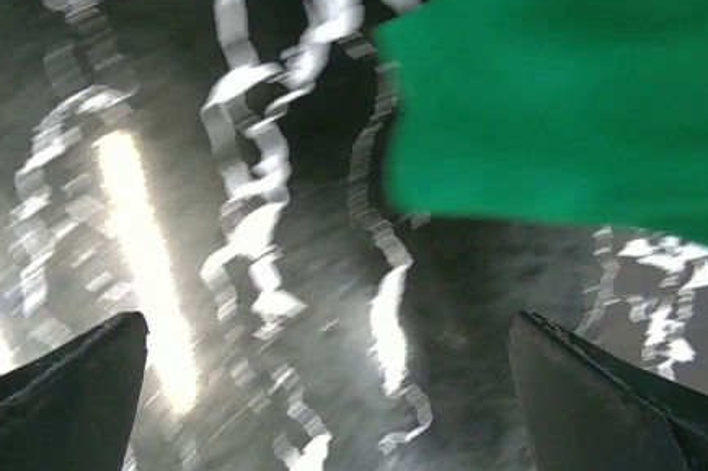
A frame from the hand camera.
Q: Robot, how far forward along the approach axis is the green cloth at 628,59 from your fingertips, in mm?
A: about 71 millimetres
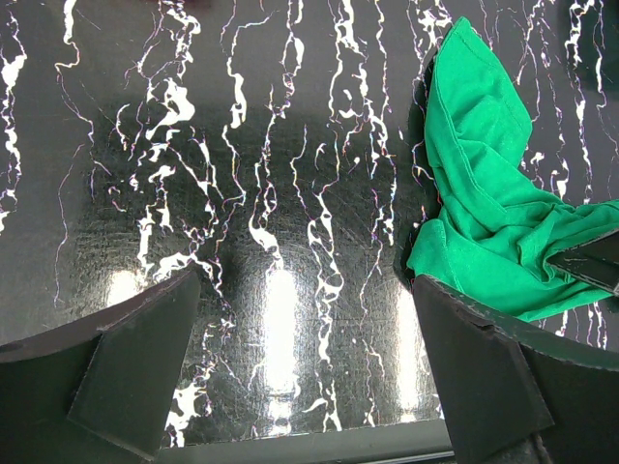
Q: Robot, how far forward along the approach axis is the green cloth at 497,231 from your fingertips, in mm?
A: about 174 millimetres
